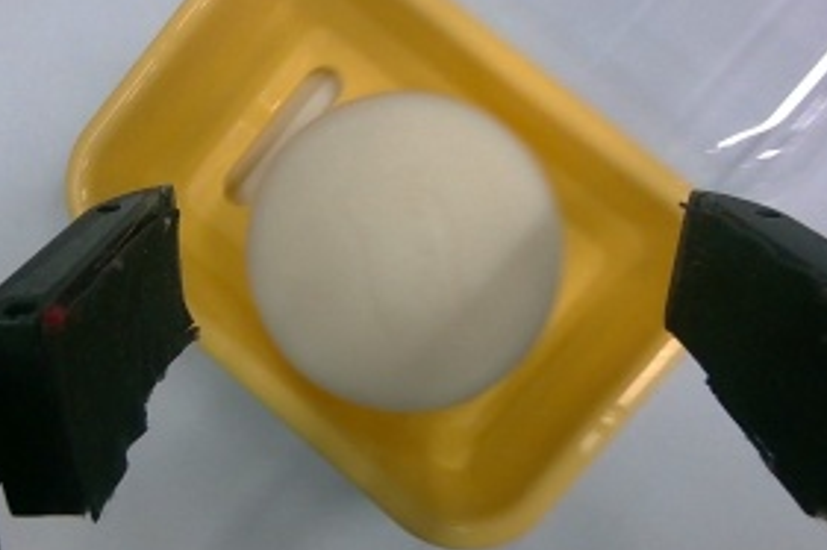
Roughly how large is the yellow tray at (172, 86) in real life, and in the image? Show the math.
Physical span ≈ 12.6 cm
Edges: (151, 46), (625, 416)
Span in pixels = sqrt((625 - 151)^2 + (416 - 46)^2) = 601 px
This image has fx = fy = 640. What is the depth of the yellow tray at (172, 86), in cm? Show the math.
Distance from the camera = focal length * physical span / span in pixels = 640 * 12.6 / 601 = 13.4 cm
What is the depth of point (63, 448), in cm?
6.6
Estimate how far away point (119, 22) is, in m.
0.18
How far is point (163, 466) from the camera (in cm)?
17.9
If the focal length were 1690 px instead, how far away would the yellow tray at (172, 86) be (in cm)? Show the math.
Distance from the camera = focal length * physical span / span in pixels = 1690 * 12.6 / 601 = 35.4 cm
